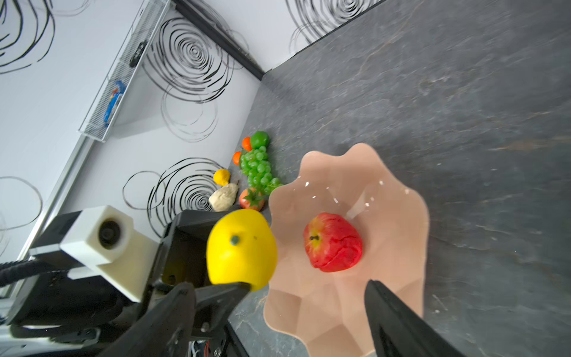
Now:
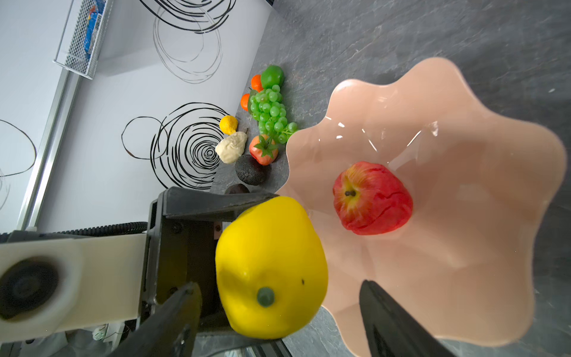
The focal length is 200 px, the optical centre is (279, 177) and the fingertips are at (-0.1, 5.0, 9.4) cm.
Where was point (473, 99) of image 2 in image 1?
[387, 172]
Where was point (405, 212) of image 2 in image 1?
[356, 251]
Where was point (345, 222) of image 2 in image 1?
[312, 261]
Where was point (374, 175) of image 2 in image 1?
[330, 223]
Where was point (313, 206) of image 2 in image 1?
[289, 245]
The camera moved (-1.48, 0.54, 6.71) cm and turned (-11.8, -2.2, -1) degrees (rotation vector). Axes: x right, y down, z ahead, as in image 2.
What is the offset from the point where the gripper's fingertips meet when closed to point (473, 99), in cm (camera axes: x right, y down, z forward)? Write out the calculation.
Match in image 1: (387, 172)
Lens distortion: small
Corrected for the turn = (387, 172) rotated by (11.8, 2.2, 1) degrees = (401, 131)
Shift in x = 401 - 473 = -72 px
Pixels from centre = 401 - 279 = 122 px
Depth = (focal length * move right - pixels from centre * move ahead) / shift = (200 * (-1.48) - 122 * 6.71) / (-72) = (-296 - 818.62) / (-72) = -1114.62 / (-72) = 15.5 cm
Right of the camera ≈ 15.1 cm
Down from the camera ≈ -5.7 cm
From the fingertips = (right, down, depth) - fingertips = (15.1, -5.7, 15.5) - (-0.1, 5.0, 9.4) = (15.2, -10.7, 6.1) cm
Between the fingers? no
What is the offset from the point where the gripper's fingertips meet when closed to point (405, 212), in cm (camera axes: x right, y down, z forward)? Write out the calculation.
Match in image 1: (356, 251)
Lens distortion: small
Corrected for the turn = (356, 251) rotated by (11.8, 2.2, 1) degrees = (360, 209)
Shift in x = 360 - 405 = -45 px
Pixels from centre = 360 - 279 = 81 px
Depth = (focal length * move right - pixels from centre * move ahead) / shift = (200 * (-1.48) - 81 * 6.71) / (-45) = (-296 - 543.51) / (-45) = -839.51 / (-45) = 18.7 cm
Right of the camera ≈ 11.8 cm
Down from the camera ≈ 3.1 cm
From the fingertips = (right, down, depth) - fingertips = (11.8, 3.1, 18.7) - (-0.1, 5.0, 9.4) = (11.9, -1.9, 9.3) cm
Between the fingers? no
